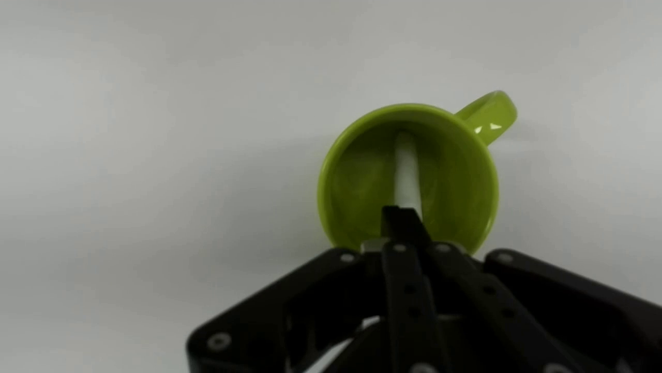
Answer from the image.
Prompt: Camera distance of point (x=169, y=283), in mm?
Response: It's 284 millimetres away.

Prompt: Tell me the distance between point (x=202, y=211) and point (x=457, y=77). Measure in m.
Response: Approximately 0.207 metres.

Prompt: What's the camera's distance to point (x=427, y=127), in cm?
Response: The depth is 22.2 centimetres.

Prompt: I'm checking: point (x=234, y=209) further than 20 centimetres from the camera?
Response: yes

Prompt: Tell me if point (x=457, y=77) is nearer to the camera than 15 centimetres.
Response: no

